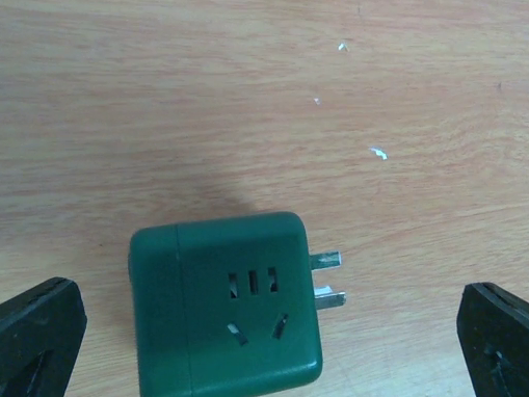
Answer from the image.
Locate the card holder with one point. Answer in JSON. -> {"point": null}
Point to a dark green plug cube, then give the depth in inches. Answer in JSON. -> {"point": [226, 312], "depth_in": 4.9}
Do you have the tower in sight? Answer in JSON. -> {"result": false}
